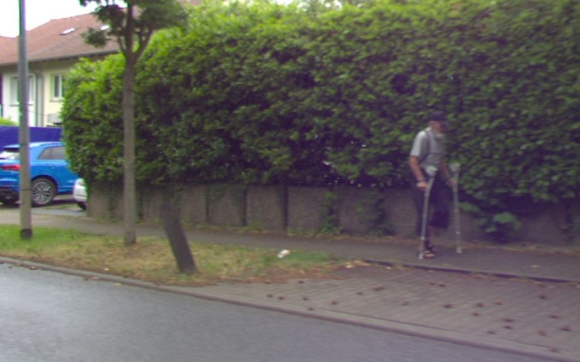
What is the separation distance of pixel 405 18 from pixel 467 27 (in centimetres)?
111

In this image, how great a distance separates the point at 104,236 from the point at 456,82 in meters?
6.01

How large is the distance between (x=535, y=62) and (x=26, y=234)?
8460 mm

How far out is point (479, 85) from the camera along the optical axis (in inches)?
347

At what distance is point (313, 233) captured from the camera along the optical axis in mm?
11021

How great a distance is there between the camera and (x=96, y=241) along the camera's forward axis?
11.2 m

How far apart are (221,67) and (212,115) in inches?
34.4

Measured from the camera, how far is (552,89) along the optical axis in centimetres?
816

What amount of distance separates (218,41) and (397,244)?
5083 mm

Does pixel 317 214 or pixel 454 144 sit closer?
pixel 454 144

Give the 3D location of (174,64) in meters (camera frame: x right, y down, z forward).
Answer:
(-1.93, -1.97, 13.02)

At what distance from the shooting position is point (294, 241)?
10.3 m

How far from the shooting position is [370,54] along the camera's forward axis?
32.7 feet

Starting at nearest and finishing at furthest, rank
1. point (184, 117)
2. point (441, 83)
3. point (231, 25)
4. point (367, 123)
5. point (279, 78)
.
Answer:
point (441, 83), point (367, 123), point (279, 78), point (231, 25), point (184, 117)

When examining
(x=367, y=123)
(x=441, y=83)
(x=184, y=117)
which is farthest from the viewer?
(x=184, y=117)

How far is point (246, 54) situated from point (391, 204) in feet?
11.8

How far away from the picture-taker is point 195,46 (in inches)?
507

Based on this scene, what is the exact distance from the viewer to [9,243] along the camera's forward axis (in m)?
12.0

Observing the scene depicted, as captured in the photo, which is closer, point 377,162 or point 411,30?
point 411,30

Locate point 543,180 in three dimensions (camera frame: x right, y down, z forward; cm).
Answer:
(308, 1, 847)

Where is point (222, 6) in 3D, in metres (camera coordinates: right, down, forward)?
(-1.21, -3.16, 13.81)

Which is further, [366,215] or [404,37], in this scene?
[366,215]

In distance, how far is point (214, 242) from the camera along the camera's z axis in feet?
35.3
